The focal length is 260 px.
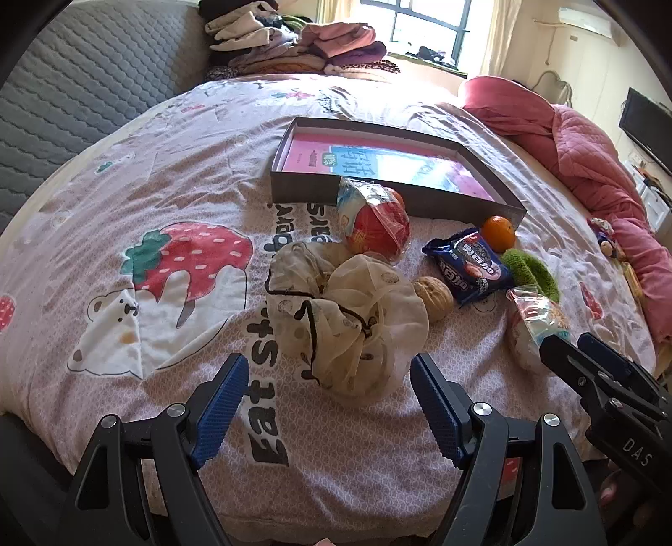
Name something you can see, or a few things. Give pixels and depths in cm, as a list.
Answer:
- bedspread (378, 97): 61.0 cm

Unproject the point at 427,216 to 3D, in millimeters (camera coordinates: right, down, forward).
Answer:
(100, -75, 253)

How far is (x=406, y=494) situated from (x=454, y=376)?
0.08m

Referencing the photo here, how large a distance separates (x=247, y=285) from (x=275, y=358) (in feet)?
0.19

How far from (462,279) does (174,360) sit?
0.698ft

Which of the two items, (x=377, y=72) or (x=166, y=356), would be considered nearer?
(x=166, y=356)

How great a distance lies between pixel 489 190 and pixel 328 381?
0.36m

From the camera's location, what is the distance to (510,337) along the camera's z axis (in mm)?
160

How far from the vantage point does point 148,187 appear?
246 millimetres

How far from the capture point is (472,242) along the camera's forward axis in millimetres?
197

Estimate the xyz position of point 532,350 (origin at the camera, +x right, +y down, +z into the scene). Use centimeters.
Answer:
(13.4, 4.1, 13.1)

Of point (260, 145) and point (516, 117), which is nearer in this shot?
point (260, 145)

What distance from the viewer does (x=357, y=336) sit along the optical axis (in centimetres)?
12.7

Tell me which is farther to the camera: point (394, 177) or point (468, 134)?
point (468, 134)

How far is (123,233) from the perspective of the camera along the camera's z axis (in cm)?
19.0

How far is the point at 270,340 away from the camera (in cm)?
15.6

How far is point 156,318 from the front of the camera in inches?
6.09

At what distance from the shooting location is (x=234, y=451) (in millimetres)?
115
